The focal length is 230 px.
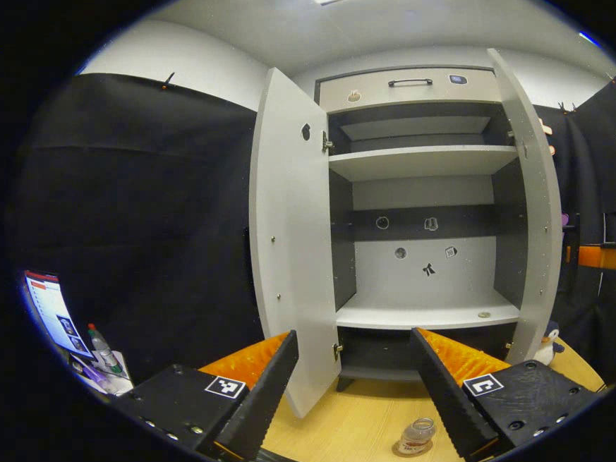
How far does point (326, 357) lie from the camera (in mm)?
426

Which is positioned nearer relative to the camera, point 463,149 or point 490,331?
point 463,149

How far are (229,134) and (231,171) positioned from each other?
0.670 feet

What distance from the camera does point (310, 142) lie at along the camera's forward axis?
41.1cm

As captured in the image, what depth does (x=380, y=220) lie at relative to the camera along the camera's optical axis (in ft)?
2.237

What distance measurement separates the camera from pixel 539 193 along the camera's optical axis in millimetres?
243

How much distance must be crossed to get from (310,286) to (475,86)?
2.084 feet

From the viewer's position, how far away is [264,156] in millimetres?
296

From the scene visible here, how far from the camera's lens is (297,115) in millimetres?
367

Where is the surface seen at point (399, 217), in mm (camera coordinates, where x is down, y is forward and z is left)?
(-48, 657, -275)

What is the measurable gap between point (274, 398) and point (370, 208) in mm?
667

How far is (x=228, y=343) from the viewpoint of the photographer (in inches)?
35.15

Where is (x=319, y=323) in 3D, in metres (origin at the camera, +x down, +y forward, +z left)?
(0.207, 0.420, -0.016)

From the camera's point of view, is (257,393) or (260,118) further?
(260,118)

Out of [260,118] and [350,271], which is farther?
[350,271]

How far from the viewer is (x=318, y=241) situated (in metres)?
0.438

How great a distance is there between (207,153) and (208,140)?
66 millimetres
